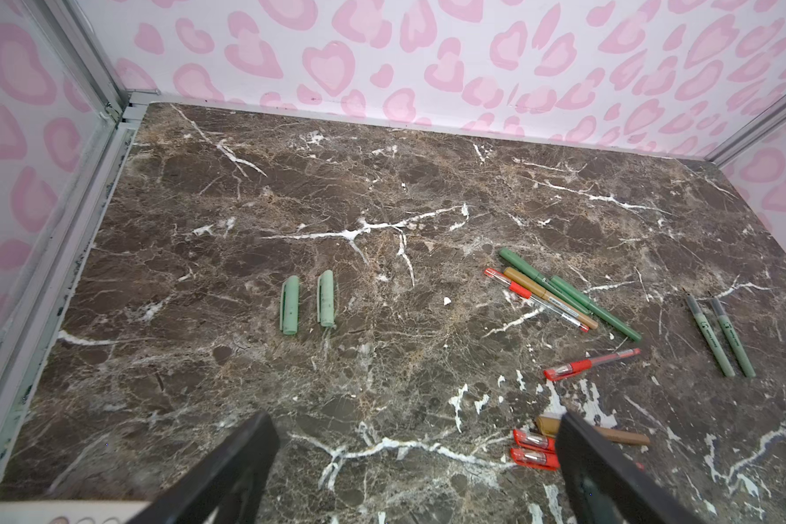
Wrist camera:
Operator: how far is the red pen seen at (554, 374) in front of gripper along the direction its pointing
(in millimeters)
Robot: Looks like 185 mm.
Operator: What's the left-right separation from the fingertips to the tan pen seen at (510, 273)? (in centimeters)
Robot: Close to 12.7 cm to the right.
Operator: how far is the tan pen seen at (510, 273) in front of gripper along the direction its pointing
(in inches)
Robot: About 11.0 in along the axis.
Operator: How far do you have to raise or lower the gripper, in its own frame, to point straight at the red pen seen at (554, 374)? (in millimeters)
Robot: You'd move 177 mm down.
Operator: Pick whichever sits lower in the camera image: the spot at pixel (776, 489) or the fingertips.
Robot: The spot at pixel (776, 489) is lower in the camera image.
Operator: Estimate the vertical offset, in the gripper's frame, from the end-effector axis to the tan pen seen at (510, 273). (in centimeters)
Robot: Go 10.5 cm down.
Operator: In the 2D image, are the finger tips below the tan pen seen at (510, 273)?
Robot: Yes.
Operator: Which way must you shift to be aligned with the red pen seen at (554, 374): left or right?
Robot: Right, no doubt.
